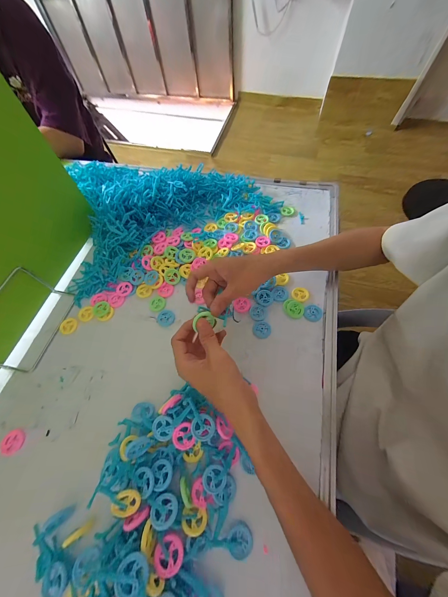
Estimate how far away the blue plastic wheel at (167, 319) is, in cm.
38.3
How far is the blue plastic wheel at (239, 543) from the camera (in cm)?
24.5
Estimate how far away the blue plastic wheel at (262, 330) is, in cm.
36.3
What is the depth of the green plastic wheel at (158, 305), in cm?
39.5
